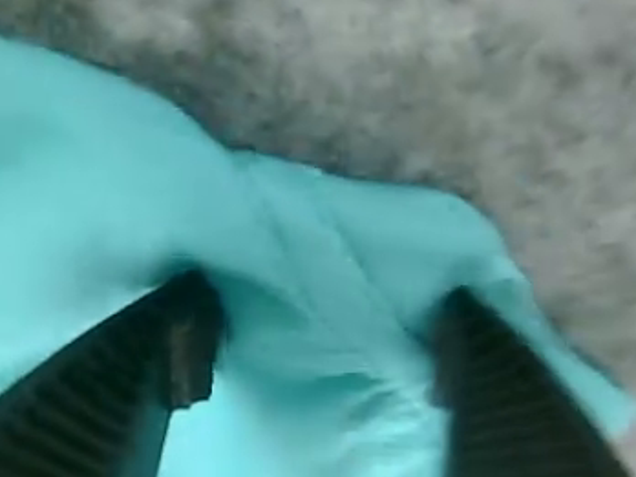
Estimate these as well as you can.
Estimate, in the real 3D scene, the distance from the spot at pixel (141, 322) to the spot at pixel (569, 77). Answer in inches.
2.4

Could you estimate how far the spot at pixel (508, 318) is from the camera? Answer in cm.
11.2

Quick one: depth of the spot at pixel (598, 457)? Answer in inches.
3.6

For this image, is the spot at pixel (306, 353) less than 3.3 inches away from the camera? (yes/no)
no

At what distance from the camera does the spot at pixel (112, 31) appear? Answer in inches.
3.7

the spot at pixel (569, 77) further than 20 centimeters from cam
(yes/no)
no

